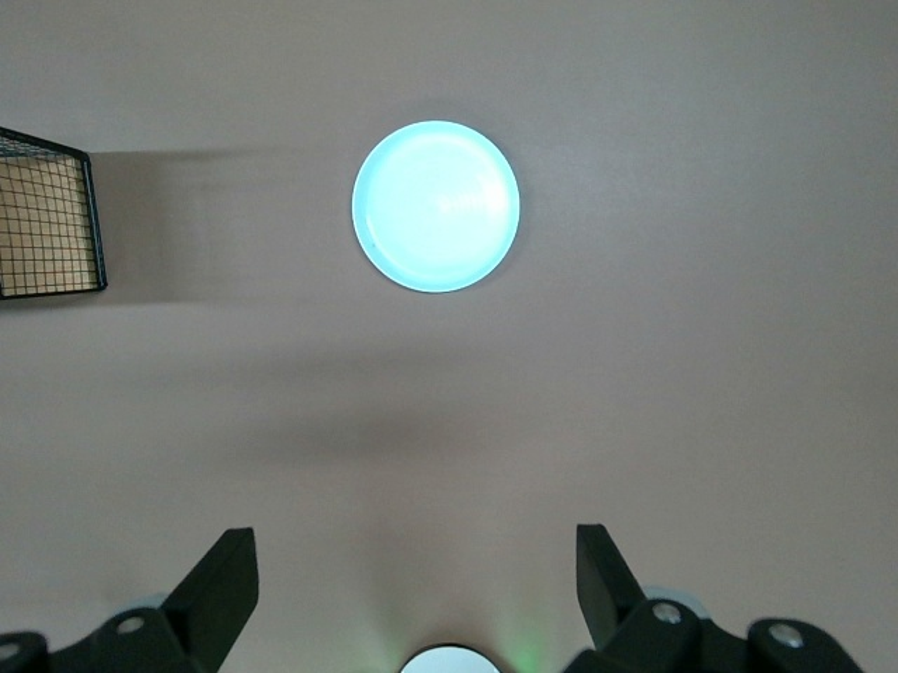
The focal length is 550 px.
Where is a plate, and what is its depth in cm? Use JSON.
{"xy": [435, 195], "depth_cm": 61.0}
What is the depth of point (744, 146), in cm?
58.9
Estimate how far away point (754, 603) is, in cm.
67.7
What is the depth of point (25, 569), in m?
0.705
